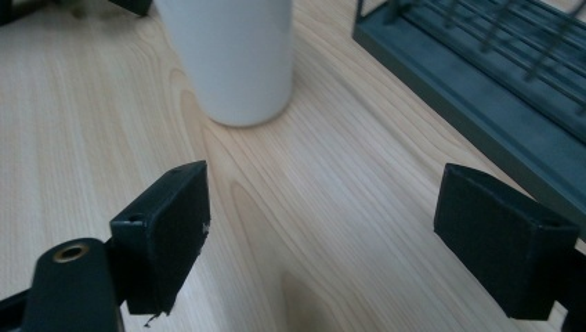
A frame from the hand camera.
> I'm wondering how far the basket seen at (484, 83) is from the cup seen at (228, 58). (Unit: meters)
It comes to 0.157 metres.
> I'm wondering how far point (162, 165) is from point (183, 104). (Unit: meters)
It comes to 0.052 metres.
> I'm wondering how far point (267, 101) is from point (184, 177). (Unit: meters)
It comes to 0.112 metres.
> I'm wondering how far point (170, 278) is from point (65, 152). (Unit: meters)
It comes to 0.170 metres.
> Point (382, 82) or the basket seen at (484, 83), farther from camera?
Point (382, 82) sits farther back.
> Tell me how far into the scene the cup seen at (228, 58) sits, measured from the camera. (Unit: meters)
Roughly 0.152 metres.
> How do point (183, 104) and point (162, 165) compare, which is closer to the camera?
Point (162, 165) is closer.
